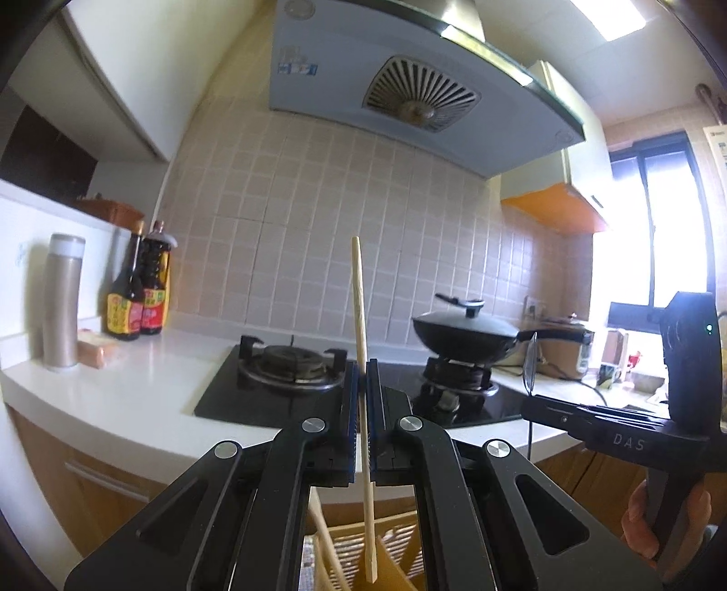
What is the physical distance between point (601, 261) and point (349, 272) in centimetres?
131.7

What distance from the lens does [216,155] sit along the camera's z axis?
711mm

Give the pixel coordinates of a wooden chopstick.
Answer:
(361,318)

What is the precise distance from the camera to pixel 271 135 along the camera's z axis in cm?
75.9

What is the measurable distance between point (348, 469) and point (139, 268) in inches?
27.55

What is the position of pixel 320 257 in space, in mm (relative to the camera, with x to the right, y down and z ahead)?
(-129, -134, 838)

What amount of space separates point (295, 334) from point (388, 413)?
0.773 metres

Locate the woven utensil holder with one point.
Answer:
(391, 550)

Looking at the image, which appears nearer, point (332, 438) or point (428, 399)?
point (332, 438)

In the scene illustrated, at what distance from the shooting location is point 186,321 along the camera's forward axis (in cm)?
71.7

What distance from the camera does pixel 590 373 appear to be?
899 millimetres

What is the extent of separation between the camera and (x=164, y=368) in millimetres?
398

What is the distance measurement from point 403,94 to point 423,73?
10.9cm

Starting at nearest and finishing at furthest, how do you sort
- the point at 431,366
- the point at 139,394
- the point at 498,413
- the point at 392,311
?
1. the point at 139,394
2. the point at 498,413
3. the point at 431,366
4. the point at 392,311

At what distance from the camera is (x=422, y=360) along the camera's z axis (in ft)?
3.080

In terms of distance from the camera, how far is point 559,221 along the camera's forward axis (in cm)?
104.2

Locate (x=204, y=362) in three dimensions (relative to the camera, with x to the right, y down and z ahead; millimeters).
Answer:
(-324, 123, 496)

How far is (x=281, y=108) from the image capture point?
74.5 cm

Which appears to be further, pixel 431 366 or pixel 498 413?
pixel 431 366
